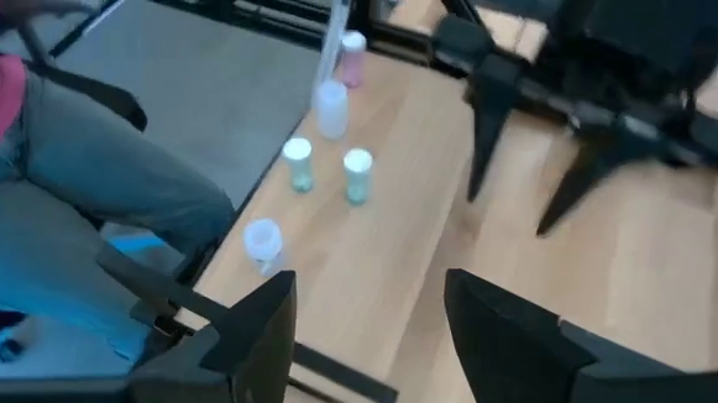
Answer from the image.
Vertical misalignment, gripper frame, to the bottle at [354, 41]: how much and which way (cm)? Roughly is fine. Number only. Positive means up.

+9

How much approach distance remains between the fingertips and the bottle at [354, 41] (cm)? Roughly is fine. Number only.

41

